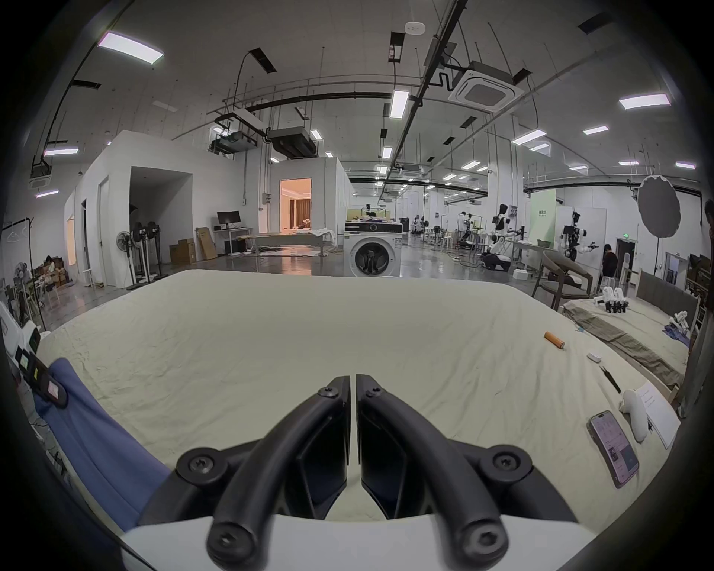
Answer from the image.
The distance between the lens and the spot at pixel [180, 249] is 415 cm.
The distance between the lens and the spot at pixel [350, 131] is 744 cm.
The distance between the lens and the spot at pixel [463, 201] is 726 cm.
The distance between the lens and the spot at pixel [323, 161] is 624 cm.
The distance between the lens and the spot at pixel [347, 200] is 789 cm.
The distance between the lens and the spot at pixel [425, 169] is 761 cm.
